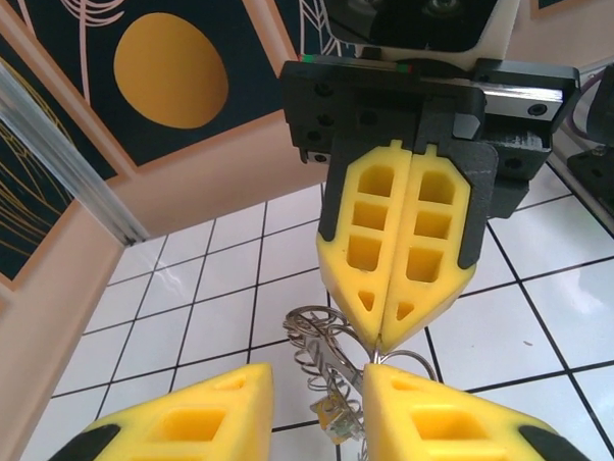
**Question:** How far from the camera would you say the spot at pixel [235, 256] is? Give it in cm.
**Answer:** 61.2

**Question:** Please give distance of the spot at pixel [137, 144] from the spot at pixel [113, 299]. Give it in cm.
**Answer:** 27.4

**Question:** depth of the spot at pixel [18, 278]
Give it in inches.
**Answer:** 23.4

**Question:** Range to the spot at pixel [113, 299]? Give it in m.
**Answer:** 0.654

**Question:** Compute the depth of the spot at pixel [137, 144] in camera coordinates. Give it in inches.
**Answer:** 28.4

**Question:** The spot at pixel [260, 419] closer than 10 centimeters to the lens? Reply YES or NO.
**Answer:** YES

